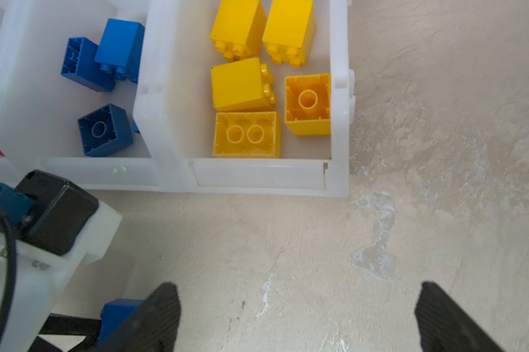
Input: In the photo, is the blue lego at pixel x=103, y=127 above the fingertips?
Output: yes
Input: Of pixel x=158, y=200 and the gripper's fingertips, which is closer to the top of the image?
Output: pixel x=158, y=200
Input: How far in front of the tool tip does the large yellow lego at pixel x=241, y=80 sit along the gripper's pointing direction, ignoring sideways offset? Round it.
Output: about 16 centimetres
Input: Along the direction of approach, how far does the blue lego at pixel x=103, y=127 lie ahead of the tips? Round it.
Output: about 17 centimetres
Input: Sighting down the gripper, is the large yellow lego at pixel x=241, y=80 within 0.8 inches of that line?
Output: no
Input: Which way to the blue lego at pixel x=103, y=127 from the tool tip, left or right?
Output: left
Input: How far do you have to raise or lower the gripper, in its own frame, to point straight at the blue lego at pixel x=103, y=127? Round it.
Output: down by 3 centimetres
